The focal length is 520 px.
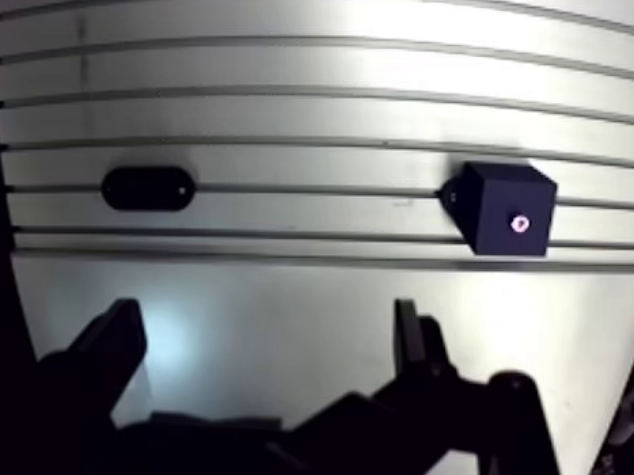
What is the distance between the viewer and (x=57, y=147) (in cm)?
52.1

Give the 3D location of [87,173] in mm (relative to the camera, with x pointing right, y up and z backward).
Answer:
(-252, 71, -528)

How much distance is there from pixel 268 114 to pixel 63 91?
22.8 centimetres

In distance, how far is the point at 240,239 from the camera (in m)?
0.55

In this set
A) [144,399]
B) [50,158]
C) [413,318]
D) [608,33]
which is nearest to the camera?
[413,318]

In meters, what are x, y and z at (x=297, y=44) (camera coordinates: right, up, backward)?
(-0.020, 0.186, -0.479)

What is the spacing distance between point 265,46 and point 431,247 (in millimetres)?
270

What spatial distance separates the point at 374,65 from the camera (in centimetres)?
48.1

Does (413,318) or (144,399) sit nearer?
(413,318)

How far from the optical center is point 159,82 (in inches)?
19.35

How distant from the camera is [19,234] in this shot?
55.8cm

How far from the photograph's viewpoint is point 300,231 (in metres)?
0.55

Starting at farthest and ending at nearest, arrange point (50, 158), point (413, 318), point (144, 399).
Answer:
point (144, 399) > point (50, 158) > point (413, 318)

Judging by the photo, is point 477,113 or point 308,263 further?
point 308,263

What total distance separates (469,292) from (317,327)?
174 millimetres

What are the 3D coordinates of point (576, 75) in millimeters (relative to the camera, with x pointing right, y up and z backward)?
(265, 171, -472)

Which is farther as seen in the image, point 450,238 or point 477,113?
point 450,238

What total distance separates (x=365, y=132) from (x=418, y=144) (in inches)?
2.21

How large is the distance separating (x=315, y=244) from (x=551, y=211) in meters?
0.24

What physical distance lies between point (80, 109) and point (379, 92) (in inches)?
12.34

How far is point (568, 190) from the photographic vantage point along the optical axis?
0.52 m

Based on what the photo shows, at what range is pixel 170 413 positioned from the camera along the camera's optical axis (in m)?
0.61

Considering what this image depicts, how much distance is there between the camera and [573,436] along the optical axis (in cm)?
63.1
